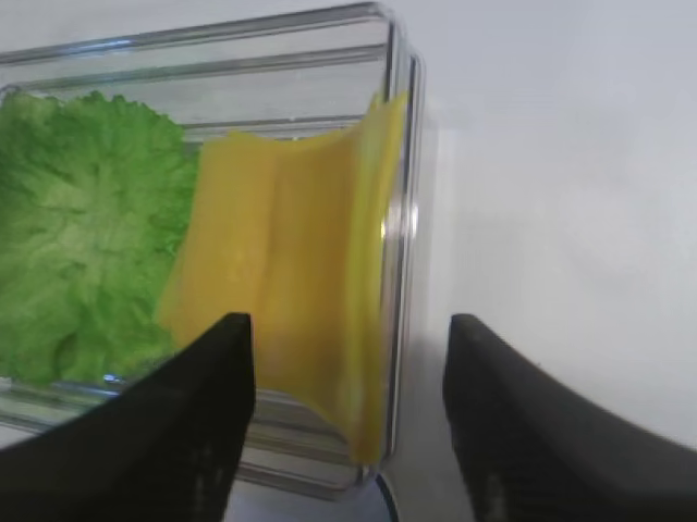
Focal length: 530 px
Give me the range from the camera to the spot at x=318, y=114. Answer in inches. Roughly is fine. 9
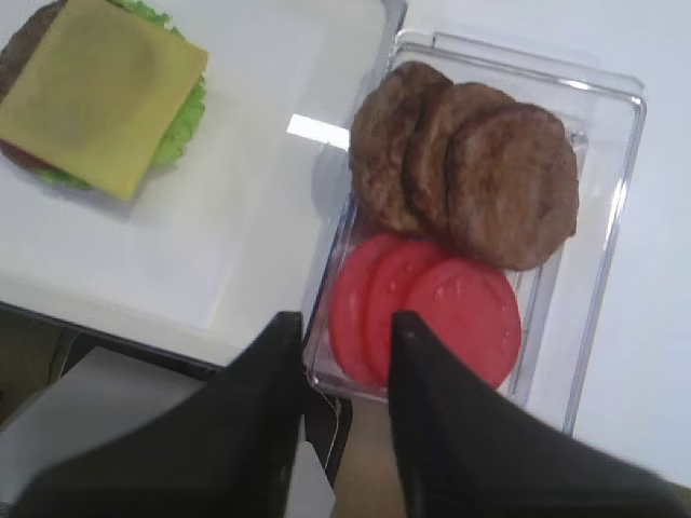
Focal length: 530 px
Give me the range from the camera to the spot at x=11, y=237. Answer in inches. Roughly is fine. 12
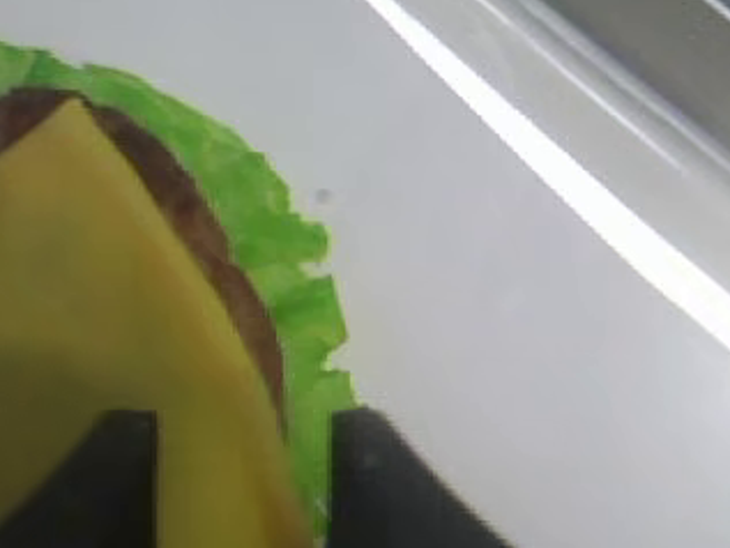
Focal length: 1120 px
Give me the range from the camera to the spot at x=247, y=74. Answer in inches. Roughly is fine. 8
